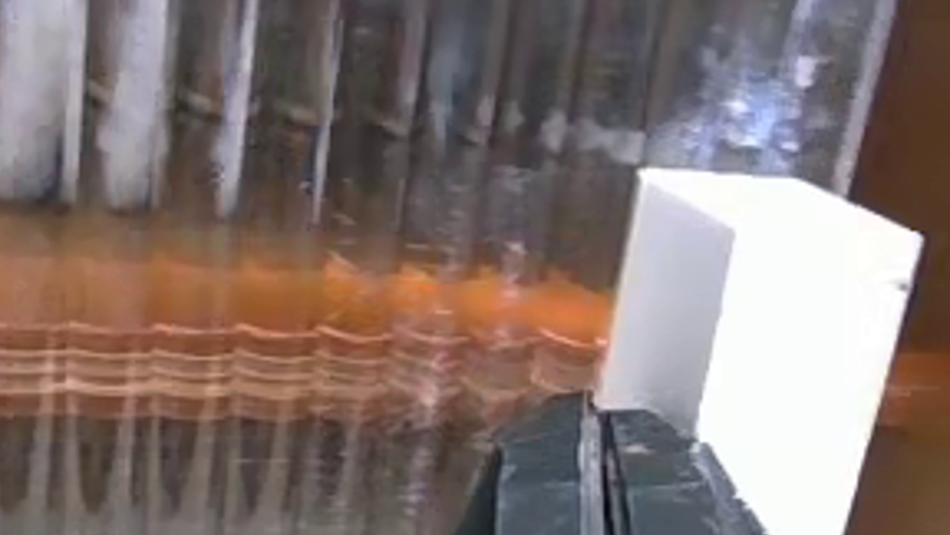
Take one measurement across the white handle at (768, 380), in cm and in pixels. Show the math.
Actual size ≈ 2.5 cm
Edges: (612, 342), (877, 408)
Apparent size = √((877 - 612)² + (408 - 342)²) = 273 px
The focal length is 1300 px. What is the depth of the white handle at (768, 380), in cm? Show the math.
Depth = focal length × actual size / apparent size = 1300 × 2.5 / 273 = 11.9 cm
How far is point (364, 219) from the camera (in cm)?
16.4
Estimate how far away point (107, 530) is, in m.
0.17
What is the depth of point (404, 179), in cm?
16.3
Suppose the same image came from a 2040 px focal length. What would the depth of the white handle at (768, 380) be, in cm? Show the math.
Depth = focal length × actual size / apparent size = 2040 × 2.5 / 273 = 18.7 cm
